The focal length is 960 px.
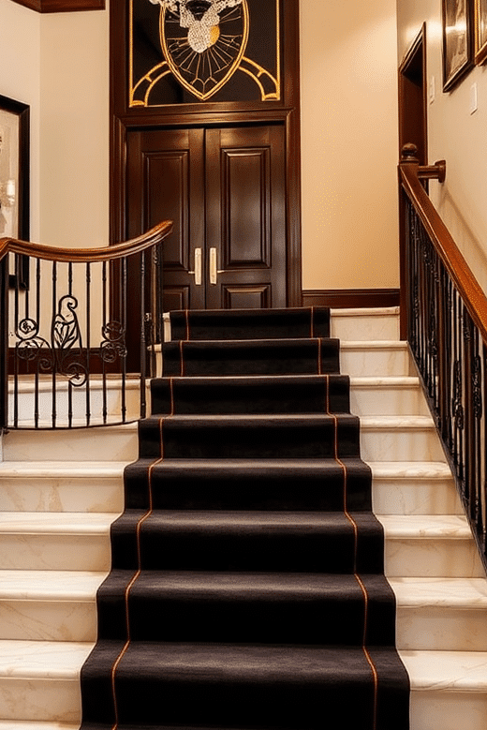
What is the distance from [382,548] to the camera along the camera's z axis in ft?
11.8

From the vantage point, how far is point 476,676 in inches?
122

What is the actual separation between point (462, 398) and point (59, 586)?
1703mm

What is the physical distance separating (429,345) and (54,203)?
3.47 metres

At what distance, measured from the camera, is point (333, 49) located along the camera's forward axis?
6785 millimetres

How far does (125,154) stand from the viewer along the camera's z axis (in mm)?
6923

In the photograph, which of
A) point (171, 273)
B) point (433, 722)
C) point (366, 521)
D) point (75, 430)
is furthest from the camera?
point (171, 273)

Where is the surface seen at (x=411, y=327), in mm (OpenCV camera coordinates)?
(853, -197, 4983)

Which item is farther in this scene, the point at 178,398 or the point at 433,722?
the point at 178,398

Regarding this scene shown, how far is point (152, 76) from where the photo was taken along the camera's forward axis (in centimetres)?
687

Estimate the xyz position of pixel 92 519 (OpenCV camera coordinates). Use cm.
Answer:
(-61, 62, 391)

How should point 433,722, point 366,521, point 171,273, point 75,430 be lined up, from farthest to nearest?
point 171,273, point 75,430, point 366,521, point 433,722

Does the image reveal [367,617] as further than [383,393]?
No

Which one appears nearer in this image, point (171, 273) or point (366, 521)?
point (366, 521)

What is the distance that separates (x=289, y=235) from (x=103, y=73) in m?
1.81

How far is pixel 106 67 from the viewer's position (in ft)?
22.5

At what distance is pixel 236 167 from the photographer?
6.92 metres

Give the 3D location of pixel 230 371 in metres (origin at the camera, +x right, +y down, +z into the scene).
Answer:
(-0.07, 0.03, 5.11)

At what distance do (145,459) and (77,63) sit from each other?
379cm

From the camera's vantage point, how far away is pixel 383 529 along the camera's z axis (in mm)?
3609

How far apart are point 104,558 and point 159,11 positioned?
14.9ft

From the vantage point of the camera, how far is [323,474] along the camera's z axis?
3.88 meters

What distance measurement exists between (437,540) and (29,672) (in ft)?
4.93
